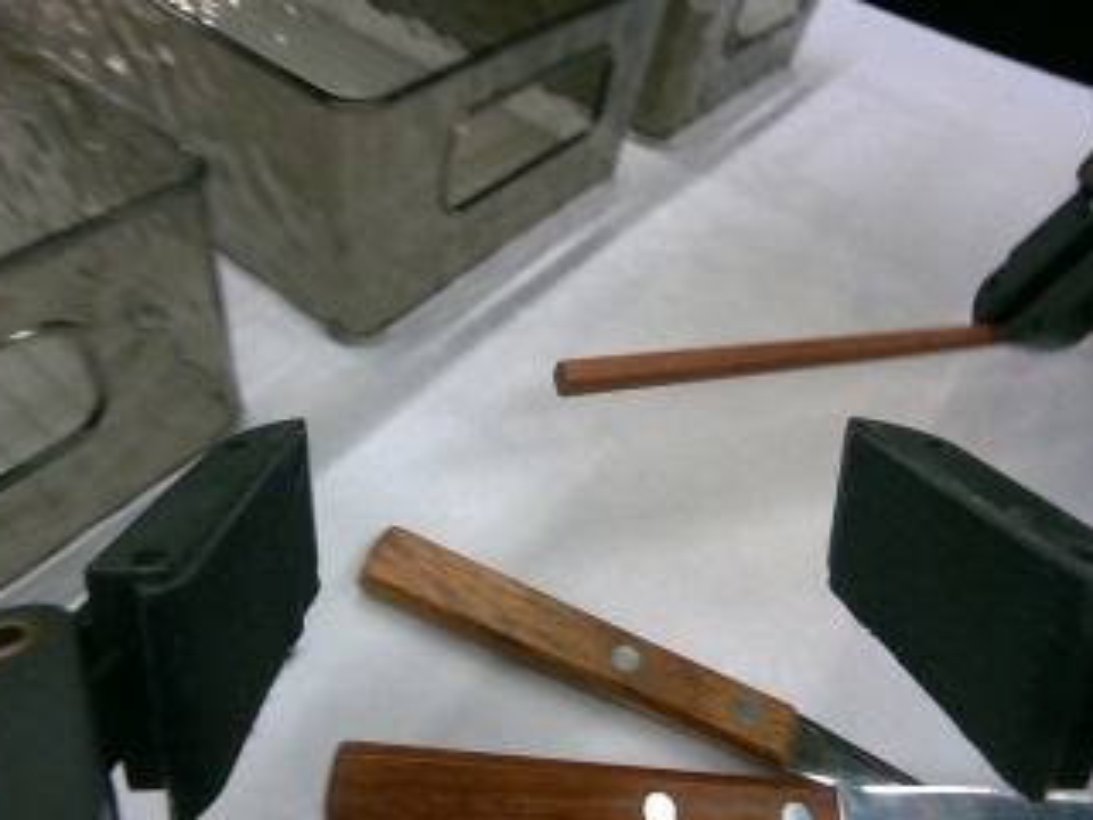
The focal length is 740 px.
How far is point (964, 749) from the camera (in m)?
0.168
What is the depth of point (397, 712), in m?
0.155
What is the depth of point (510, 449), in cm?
20.5
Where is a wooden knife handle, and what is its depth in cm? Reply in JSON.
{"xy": [452, 589], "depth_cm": 16.4}
